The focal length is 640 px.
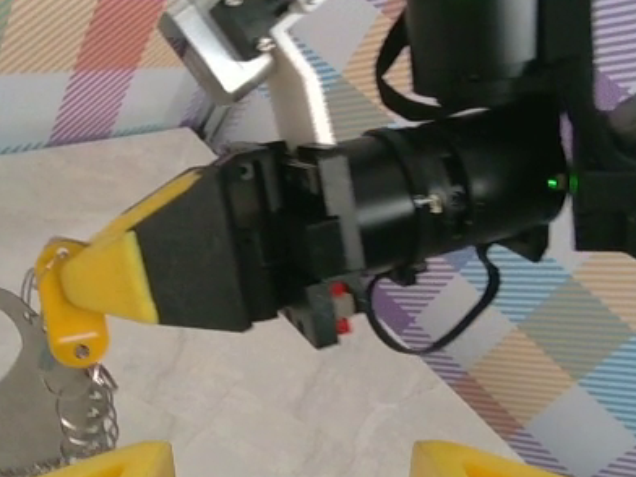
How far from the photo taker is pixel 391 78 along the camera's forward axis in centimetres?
75.4

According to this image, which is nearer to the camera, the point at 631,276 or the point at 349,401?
the point at 349,401

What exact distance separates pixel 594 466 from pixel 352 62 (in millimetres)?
542

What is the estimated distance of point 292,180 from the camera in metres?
0.23

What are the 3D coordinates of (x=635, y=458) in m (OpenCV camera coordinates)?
(0.344, 0.239, 0.706)

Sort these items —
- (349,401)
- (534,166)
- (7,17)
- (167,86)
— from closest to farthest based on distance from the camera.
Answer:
(534,166) < (7,17) < (349,401) < (167,86)

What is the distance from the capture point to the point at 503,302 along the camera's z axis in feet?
2.44

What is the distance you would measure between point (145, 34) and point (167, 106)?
0.13 metres

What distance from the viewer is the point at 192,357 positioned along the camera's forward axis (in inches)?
21.52

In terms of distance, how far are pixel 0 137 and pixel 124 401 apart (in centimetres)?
30.7

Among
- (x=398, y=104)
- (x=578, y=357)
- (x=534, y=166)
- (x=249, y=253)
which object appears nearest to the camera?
(x=249, y=253)

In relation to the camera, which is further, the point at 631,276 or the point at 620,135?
the point at 631,276

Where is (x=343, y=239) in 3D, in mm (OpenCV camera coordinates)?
(8, 0, 213)

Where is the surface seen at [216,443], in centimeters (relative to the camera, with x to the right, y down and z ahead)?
(-7.9, 16.0, 49.5)

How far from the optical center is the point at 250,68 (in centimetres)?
23.0

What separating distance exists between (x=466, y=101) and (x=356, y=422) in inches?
16.46

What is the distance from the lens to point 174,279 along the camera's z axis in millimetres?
222

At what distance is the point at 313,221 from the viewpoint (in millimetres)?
214

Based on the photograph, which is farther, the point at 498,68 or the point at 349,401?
the point at 349,401

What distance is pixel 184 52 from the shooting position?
23.6cm

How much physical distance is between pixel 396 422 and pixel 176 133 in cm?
43.8

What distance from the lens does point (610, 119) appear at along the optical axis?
27.1 cm

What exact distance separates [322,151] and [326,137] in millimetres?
21
